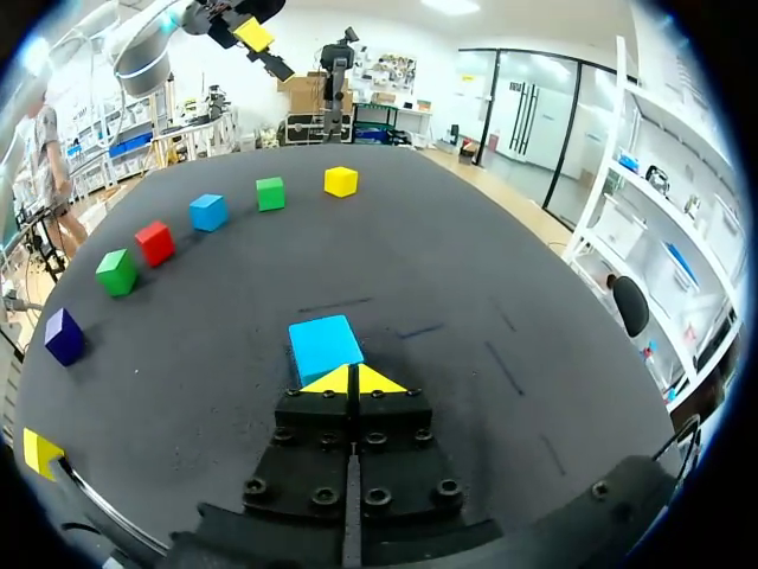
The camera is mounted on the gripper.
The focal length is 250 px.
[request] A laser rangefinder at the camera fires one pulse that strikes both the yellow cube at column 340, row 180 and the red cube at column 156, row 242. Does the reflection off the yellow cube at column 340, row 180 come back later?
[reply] yes
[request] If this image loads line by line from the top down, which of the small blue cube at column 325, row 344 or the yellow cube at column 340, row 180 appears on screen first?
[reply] the yellow cube
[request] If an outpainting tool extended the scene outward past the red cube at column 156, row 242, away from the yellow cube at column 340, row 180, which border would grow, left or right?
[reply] left
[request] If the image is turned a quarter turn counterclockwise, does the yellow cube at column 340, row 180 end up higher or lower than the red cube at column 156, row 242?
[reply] higher
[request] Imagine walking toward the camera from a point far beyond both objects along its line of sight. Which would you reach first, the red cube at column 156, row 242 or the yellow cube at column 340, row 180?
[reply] the yellow cube
